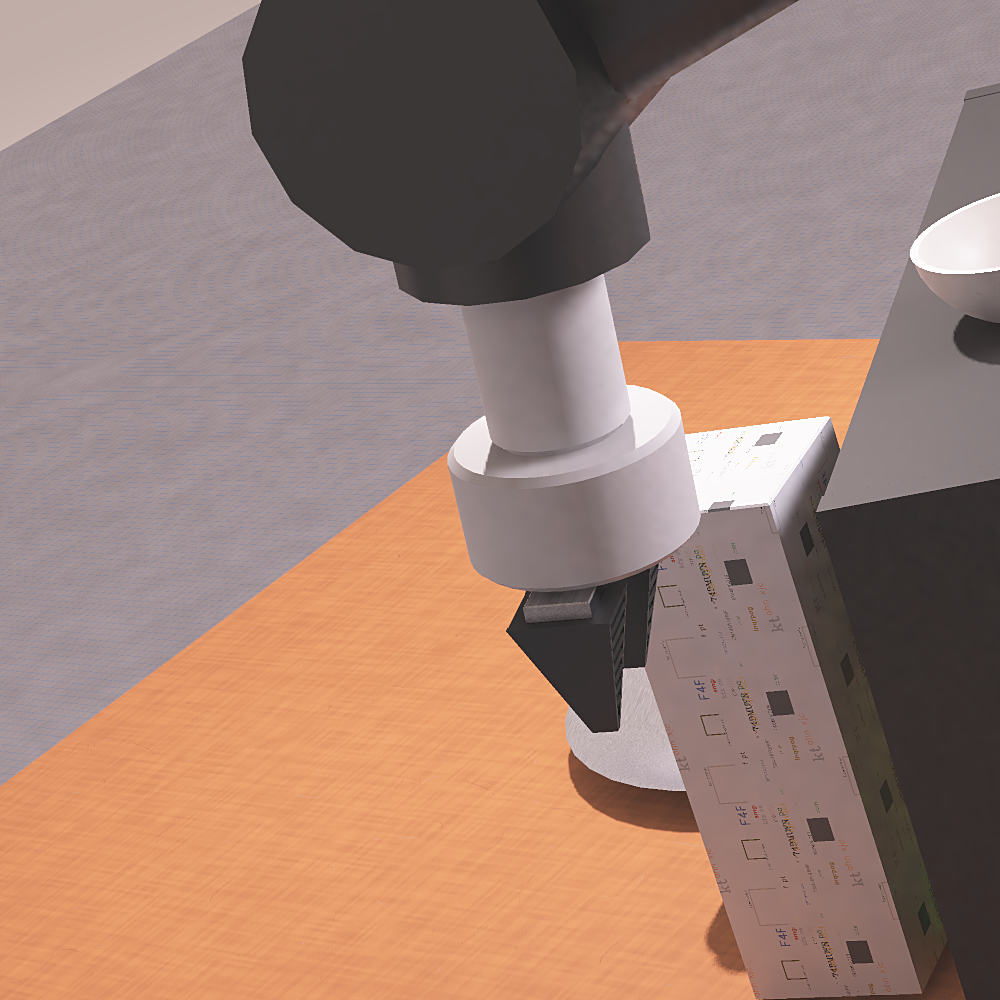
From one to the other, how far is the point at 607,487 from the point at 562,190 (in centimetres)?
11.0

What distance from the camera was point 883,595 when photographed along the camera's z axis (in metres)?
1.111

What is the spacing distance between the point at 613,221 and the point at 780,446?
0.233 meters

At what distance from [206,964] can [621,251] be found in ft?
1.801

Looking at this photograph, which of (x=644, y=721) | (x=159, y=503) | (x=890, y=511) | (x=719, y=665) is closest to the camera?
(x=890, y=511)

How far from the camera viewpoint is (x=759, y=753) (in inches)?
46.80

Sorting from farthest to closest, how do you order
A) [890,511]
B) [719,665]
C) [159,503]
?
[159,503], [719,665], [890,511]

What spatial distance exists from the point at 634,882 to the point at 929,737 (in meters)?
0.261

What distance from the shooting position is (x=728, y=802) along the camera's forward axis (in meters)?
1.205

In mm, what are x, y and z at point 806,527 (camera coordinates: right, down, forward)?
(109, 10, 1163)

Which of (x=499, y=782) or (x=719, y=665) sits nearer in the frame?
(x=719, y=665)

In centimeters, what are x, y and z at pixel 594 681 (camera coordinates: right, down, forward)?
(2.9, 5.7, 101.8)

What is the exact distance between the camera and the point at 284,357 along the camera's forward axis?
181.59 inches

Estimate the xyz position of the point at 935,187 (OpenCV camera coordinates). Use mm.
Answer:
(183, -131, 1372)

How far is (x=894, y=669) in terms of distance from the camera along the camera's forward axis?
3.684 feet

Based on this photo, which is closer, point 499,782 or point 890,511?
point 890,511

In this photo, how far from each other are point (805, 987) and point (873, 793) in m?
0.089

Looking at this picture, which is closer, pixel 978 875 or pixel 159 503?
pixel 978 875

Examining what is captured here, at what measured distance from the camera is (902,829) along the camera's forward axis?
121.1 cm

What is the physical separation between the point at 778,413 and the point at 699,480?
0.619 m

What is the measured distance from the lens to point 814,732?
117.5 centimetres

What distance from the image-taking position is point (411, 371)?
438.5 cm

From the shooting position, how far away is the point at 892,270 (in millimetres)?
4153
